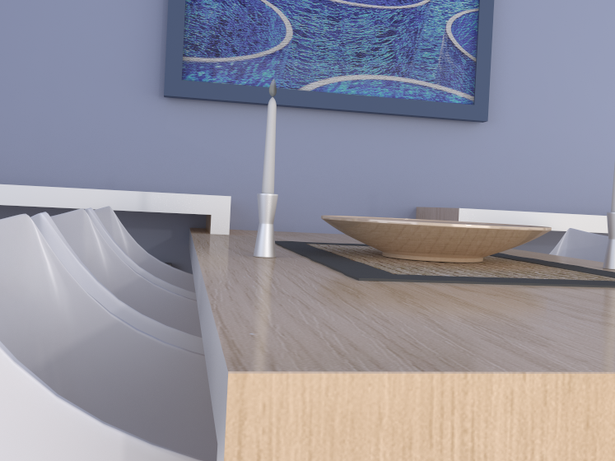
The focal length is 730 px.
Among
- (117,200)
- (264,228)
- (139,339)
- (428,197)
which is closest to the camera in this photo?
(139,339)

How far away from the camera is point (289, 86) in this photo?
2.73 meters

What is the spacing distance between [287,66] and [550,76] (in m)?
1.11

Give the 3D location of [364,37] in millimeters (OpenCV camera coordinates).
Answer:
(217, -737, 2764)

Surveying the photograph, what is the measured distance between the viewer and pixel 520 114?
9.70 feet

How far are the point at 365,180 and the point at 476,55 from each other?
662 mm

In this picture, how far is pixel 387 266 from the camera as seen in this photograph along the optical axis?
1.31m

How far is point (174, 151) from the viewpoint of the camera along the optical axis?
2.73 m

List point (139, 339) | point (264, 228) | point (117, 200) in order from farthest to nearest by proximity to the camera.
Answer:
point (117, 200), point (264, 228), point (139, 339)

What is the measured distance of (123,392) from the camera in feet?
3.38

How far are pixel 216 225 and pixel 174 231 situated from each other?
48 cm

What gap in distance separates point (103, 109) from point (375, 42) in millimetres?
1046

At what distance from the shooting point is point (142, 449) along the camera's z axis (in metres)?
0.60

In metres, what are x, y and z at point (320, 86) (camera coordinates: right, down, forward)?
(0.05, -0.54, 2.75)

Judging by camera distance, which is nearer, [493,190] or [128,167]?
[128,167]

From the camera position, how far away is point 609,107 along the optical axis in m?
3.02

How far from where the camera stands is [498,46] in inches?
115

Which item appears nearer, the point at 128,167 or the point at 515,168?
the point at 128,167

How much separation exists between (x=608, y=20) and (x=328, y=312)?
2.78 metres

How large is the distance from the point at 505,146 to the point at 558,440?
259cm

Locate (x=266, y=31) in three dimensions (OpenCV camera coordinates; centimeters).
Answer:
(-15, -74, 270)

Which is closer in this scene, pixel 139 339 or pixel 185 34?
pixel 139 339

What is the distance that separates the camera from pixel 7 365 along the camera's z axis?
1.91ft
